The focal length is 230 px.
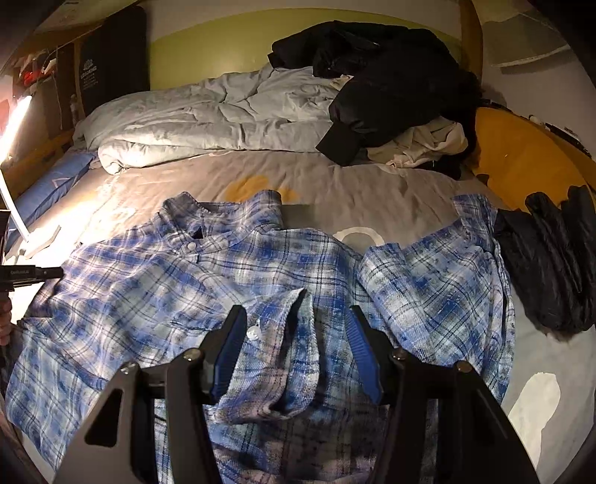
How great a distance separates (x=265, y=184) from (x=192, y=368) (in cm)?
38.1

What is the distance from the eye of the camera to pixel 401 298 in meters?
0.16

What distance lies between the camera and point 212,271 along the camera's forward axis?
9.49 inches

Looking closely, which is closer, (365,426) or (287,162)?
(365,426)

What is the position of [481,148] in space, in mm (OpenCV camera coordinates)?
(551, -308, 463)

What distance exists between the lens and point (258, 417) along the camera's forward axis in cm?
10.8

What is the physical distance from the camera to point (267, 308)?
166 mm

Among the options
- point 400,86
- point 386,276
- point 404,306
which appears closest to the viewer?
point 404,306

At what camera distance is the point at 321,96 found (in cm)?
55.0

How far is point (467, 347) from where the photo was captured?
14.1cm

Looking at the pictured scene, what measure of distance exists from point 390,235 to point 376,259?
0.366 ft

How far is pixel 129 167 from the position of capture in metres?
0.55

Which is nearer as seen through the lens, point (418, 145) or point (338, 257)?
point (338, 257)

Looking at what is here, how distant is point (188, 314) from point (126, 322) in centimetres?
6.8

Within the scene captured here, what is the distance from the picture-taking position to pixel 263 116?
618mm

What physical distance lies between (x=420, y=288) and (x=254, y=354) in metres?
0.17

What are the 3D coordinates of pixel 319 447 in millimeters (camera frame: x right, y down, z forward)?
(15, 129, 109)

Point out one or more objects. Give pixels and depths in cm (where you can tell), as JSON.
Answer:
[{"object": "cuffed sleeve", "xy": [283, 357], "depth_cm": 14.7}, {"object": "rumpled pale duvet", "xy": [194, 123], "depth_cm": 60.6}, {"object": "grey bed sheet", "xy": [335, 186], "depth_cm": 39.3}, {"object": "black puffy garment", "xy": [551, 261]}, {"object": "blue plaid shirt", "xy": [157, 283], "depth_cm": 21.5}]
